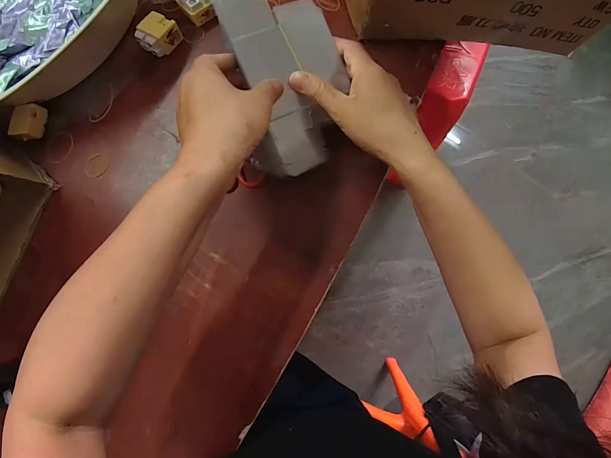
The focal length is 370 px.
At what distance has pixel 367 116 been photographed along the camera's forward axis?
305 mm

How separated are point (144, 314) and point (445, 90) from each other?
64.1 centimetres

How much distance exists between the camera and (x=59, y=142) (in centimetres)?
41.5

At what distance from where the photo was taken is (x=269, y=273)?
399mm

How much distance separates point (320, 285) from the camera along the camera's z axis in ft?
1.31

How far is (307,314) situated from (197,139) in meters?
0.23

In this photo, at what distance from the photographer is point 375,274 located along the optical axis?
1.05 meters

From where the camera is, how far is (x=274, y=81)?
0.32 meters

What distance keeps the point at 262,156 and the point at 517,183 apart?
971mm

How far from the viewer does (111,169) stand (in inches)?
16.10

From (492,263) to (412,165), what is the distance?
111mm

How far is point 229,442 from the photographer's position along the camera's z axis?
0.38m

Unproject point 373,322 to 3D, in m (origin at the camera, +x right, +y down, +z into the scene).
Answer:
(0.201, 0.267, 1.043)

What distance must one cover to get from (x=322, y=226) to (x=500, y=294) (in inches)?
7.83

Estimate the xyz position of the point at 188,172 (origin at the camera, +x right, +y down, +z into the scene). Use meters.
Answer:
(-0.075, -0.039, 0.234)

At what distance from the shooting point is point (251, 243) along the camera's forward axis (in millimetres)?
404

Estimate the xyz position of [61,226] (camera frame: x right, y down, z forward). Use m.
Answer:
(-0.307, -0.013, 0.398)
